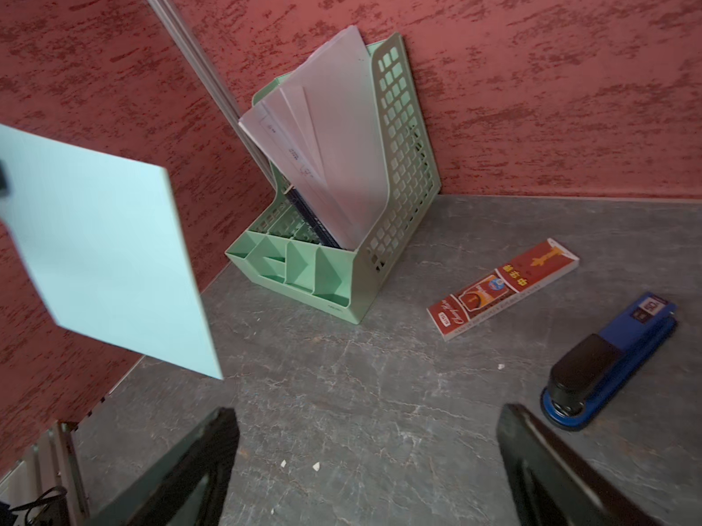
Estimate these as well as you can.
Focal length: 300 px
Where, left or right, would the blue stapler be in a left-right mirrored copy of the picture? left
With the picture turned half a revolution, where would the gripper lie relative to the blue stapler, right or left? right
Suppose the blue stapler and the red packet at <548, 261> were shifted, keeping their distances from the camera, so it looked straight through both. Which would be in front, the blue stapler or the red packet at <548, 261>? the blue stapler
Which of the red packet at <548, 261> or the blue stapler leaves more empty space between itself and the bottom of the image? the red packet
